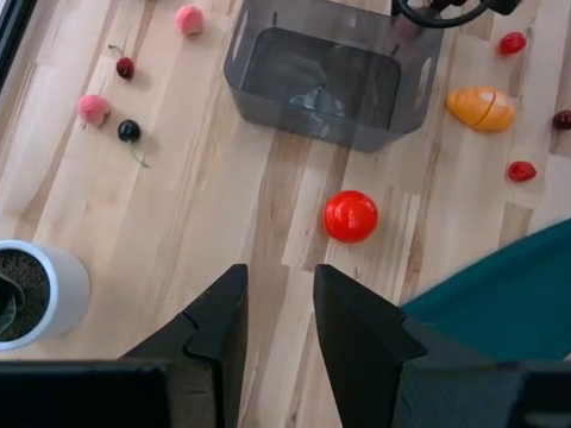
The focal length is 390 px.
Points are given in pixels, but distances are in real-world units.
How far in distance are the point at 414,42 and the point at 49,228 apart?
1.441 ft

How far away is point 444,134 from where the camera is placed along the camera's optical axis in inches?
18.14

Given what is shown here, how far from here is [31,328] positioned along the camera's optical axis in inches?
12.45

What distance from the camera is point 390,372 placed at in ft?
0.210

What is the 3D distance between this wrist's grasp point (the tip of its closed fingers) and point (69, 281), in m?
0.318

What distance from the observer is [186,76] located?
442 millimetres

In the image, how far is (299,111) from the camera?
0.369m

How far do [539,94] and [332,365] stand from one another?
1.695ft

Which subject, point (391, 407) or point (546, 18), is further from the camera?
point (546, 18)

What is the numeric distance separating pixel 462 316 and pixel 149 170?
37.1 cm

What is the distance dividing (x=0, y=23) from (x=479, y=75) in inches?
22.27

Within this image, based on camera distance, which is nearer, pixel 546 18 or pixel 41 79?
pixel 41 79

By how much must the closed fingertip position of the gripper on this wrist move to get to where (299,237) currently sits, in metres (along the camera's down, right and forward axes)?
(0.005, 0.013, 0.313)

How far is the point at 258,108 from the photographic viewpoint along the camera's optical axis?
39.2cm

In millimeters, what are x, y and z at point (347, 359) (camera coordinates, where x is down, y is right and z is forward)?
(30, 13, 81)

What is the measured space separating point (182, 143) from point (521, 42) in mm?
408

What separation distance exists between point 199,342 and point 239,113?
397 millimetres

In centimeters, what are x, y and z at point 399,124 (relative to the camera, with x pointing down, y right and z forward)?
(-10.1, 12.6, 44.5)

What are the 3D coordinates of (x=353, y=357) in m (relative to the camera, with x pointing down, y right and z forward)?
(0.029, 0.014, 0.078)

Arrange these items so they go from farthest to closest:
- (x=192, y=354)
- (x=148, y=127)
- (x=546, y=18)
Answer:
(x=546, y=18) > (x=148, y=127) > (x=192, y=354)

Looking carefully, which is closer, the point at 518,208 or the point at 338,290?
the point at 338,290

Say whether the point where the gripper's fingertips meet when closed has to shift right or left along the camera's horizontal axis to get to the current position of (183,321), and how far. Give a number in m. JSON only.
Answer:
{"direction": "left", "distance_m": 0.019}

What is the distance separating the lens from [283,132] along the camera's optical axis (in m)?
0.441

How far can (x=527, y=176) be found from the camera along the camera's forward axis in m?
0.444

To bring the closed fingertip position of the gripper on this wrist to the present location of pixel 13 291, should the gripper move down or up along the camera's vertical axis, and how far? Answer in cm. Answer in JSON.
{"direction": "down", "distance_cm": 4.0}

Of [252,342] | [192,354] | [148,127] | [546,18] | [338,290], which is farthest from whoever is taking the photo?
[546,18]

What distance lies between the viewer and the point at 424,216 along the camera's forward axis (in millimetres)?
441
